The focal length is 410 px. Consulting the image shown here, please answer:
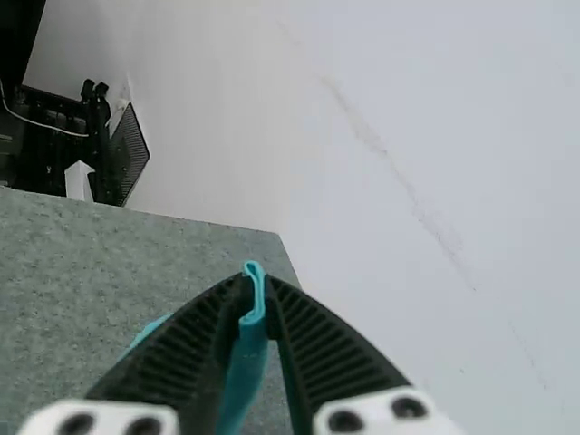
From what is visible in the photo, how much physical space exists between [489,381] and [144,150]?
1.004 meters

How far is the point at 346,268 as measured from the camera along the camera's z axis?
570 millimetres

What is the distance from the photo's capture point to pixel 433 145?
49.2cm

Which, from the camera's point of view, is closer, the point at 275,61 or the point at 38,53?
the point at 275,61

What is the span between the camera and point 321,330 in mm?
101

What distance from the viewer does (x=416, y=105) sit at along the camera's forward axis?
0.515 m

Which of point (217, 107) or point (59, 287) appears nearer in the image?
point (59, 287)

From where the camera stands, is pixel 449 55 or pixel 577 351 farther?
pixel 449 55

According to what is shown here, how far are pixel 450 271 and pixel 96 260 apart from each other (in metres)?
0.397

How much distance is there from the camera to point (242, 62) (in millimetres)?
835

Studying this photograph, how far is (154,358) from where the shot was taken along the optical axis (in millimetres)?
90

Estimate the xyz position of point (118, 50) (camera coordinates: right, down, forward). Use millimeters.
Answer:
(-551, -535, 1366)

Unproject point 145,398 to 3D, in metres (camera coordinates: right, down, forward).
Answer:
(-0.027, 0.036, 0.080)

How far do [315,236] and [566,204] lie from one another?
325mm

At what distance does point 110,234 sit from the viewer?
50.0cm

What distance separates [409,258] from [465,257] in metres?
0.068

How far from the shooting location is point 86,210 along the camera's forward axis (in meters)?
0.505
